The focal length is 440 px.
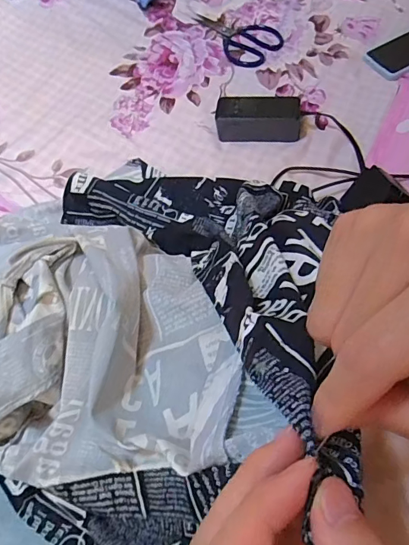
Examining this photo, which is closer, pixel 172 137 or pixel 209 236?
pixel 209 236

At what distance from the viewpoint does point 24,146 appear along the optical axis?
0.720 meters

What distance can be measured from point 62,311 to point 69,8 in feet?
2.446

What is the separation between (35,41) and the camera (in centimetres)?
85.5

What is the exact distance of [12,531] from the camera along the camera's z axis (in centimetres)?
36.1

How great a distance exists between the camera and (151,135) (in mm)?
710

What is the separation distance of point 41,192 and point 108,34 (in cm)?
37.8

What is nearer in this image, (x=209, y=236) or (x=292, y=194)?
(x=209, y=236)

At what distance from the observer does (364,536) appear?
13.2 centimetres

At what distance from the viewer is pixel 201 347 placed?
1.153ft

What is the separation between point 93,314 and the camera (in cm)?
41.6

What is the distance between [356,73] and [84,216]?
51.3cm

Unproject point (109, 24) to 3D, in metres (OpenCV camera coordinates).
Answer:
(-0.179, -0.490, 0.849)

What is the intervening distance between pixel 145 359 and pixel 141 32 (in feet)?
2.324

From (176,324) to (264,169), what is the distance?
0.342 m

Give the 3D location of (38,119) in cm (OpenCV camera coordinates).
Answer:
(-27.3, -26.3, 75.3)

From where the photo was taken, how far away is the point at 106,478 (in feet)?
1.057

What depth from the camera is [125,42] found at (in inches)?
32.34

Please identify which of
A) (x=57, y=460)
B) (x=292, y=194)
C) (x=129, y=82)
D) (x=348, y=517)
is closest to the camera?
(x=348, y=517)

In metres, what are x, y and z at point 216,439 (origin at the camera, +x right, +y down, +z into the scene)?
(0.009, 0.093, 0.251)

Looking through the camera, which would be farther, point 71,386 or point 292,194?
point 292,194

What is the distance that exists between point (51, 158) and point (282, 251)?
1.601ft

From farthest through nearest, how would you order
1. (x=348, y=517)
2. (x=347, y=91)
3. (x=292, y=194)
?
(x=347, y=91) > (x=292, y=194) > (x=348, y=517)
